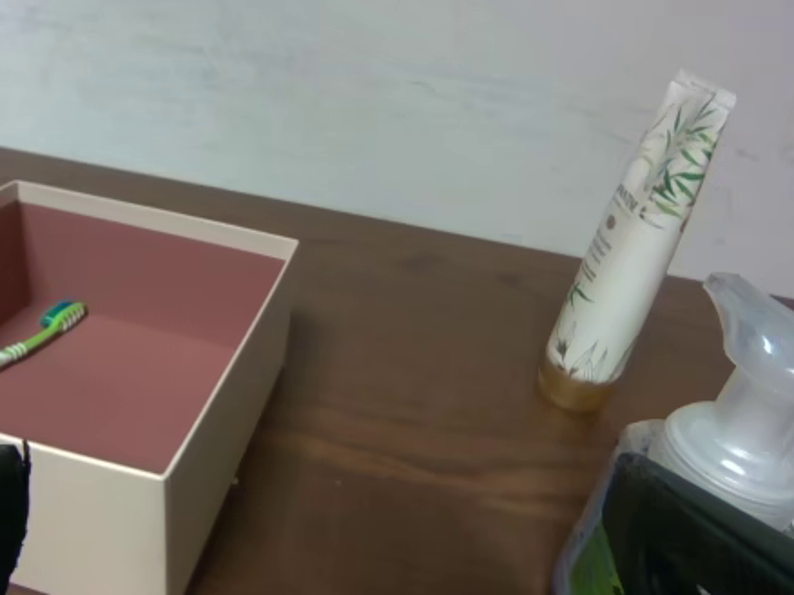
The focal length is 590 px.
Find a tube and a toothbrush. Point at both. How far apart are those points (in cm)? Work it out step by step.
Tube: pixel (611, 294), depth ≈ 33.5 cm
Toothbrush: pixel (67, 312), depth ≈ 39.2 cm
Gap in the image plane ≈ 33.5 cm
Depth gap = 39.2 - 33.5 = 5.7 cm
Straight-line distance = √(gap in the image plane² + depth gap²) = √(33.5² + 5.7²) = 34.0 cm
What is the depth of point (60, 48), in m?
0.588
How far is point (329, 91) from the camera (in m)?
0.556
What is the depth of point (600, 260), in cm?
33.5
